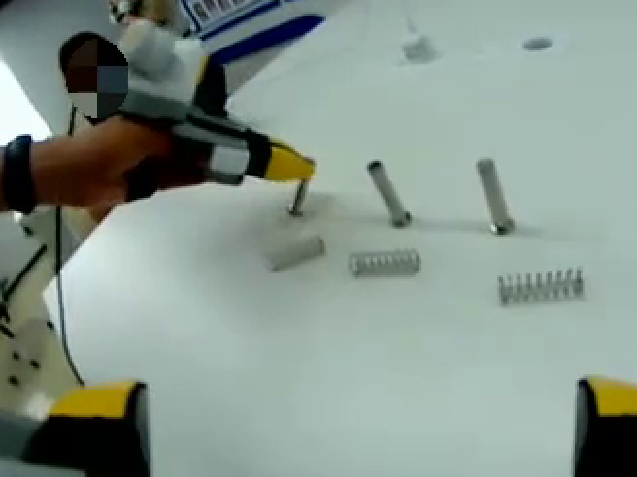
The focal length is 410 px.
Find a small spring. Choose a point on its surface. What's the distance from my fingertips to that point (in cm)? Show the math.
Where the fingertips would meet: pixel (376, 381), depth ≈ 12.5 cm
Small spring: pixel (402, 262), depth ≈ 28.1 cm
Forward = object depth - fingertip depth = 28.1 - 12.5 = 15.6 cm
Right of the fingertips ≈ 2.3 cm
Down from the fingertips ≈ -1.5 cm
Straight-line distance = sqrt(forward^2 + right^2 + down^2) = sqrt(15.6^2 + 2.3^2 + (-1.5)^2) = 15.8 cm
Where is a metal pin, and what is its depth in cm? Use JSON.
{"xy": [377, 169], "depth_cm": 29.0}
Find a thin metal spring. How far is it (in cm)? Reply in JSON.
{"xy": [558, 286], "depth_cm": 21.0}
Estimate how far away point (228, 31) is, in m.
3.226
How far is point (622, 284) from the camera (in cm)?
19.8
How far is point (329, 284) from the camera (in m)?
0.304
